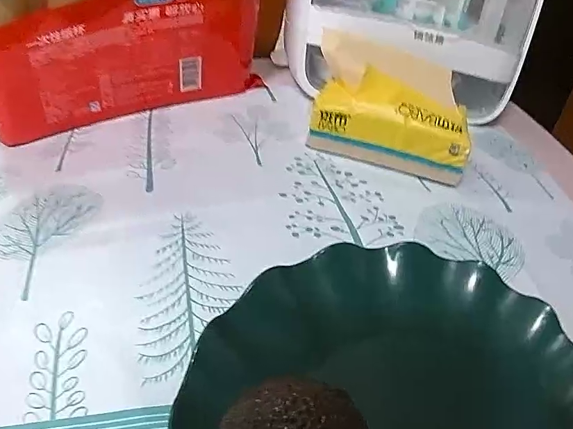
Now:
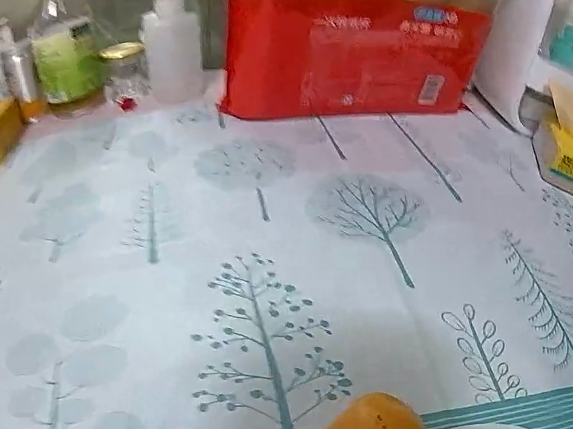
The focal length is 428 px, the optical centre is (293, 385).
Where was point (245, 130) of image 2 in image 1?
[5, 157]
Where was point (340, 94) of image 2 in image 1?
[85, 103]
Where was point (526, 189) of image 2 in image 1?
[266, 162]
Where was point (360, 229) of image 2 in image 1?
[17, 246]
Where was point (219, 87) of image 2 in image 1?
hidden
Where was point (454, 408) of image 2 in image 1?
out of view
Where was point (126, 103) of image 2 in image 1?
out of view
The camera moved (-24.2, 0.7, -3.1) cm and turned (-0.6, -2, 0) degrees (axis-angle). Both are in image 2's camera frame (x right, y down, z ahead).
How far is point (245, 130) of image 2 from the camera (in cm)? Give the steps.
In image 1: (5, 157)
Lens distortion: too large to triangulate
Depth by eye ≈ 35.5 cm
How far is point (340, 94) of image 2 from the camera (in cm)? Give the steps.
In image 1: (85, 103)
Lens distortion: too large to triangulate
Depth by eye ≈ 35.2 cm
